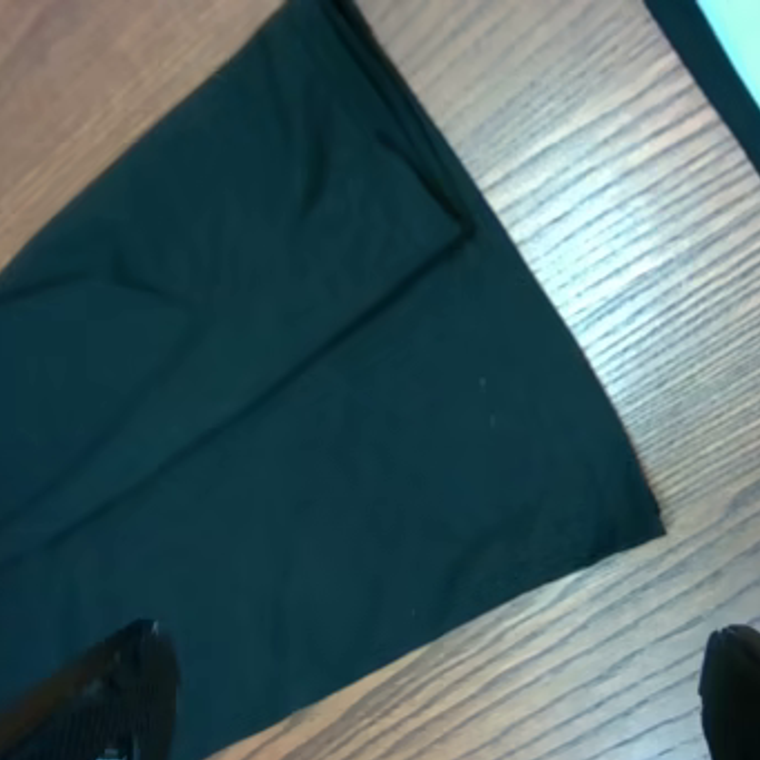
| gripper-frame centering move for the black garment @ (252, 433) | left 9.1 centimeters / down 9.1 centimeters |
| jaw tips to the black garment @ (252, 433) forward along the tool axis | 24.1 centimeters |
